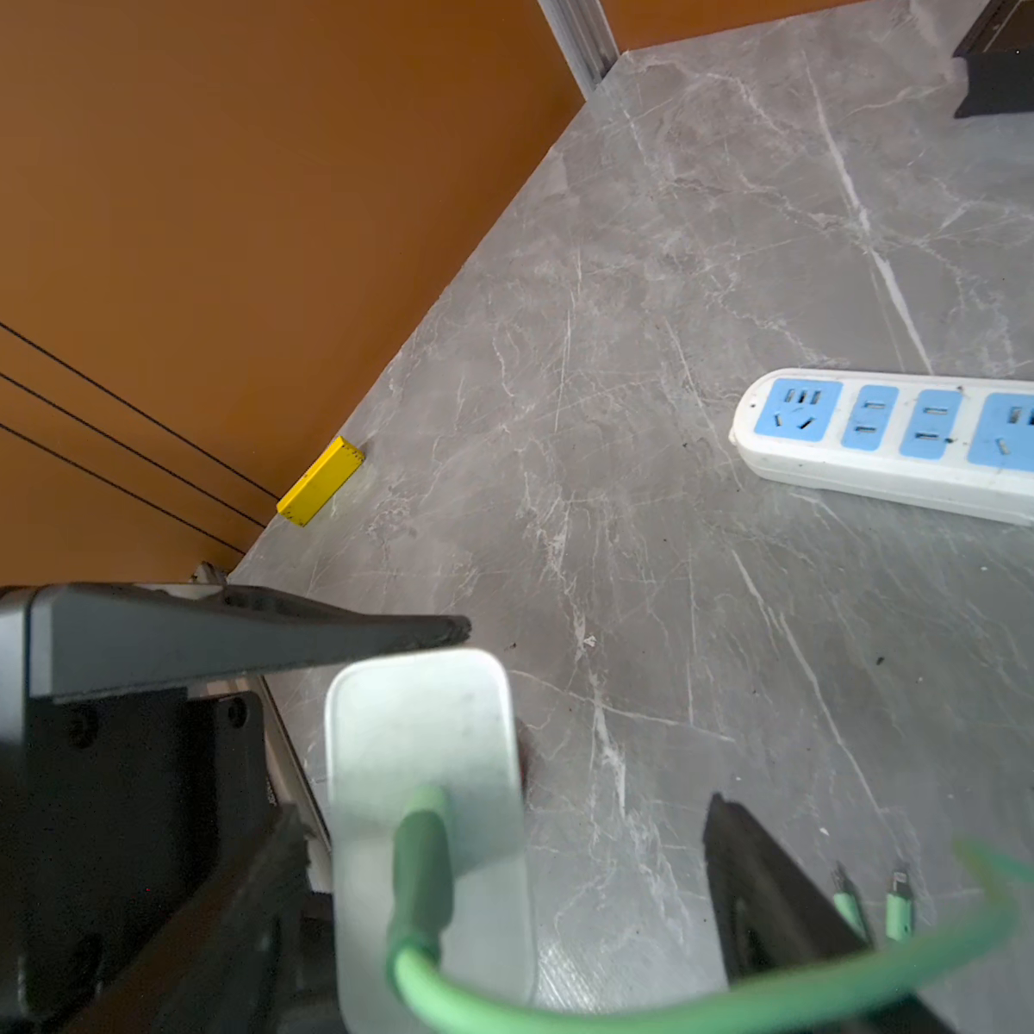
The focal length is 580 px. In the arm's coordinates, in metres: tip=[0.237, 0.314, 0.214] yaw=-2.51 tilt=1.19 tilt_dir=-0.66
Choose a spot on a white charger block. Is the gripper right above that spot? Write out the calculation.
White charger block: pixel (421, 744)
Spot straight below the gripper: (509, 836)
Error right in the image ~ -0.007 m
Error up in the image ~ 0.011 m
Image right, in the arm's axes = (cos(yaw), sin(yaw)) = (cos(-2.51), sin(-2.51)) = (-0.807, -0.590)
Image up, in the arm's axes = (-sin(yaw), cos(yaw)) = (0.590, -0.807)
Move = error right * image right + error up * image up = -0.007 * (-0.807, -0.590) + 0.011 * (0.590, -0.807) = (0.012, -0.005) m
Goal = tip + move = (0.237, 0.314) + (0.012, -0.005) = (0.249, 0.309) m
Distance to move = sqrt(0.012**2 + (-0.005)**2) = 0.013 m
Lined up (within 0.02 m)? 0.013 < 0.02, so yes
